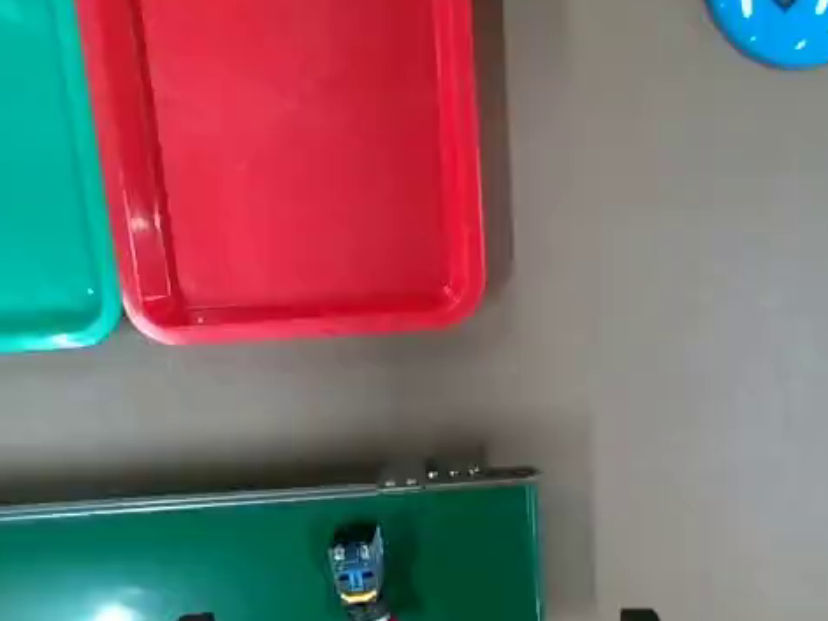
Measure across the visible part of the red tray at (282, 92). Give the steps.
Physical span ≈ 26.1 cm
Edge pixels: (101, 149), (476, 127)
Span in pixels = sqrt((476 - 101)^2 + (149 - 127)^2) = 376 px
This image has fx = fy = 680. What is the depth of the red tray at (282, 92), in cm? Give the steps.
Depth = focal length * physical span / span in pixels = 680 * 26.1 / 376 = 47.2 cm
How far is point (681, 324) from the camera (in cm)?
52.1
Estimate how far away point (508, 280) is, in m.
0.514
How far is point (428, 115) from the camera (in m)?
0.488
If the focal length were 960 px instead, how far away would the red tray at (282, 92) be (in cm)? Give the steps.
Depth = focal length * physical span / span in pixels = 960 * 26.1 / 376 = 66.6 cm
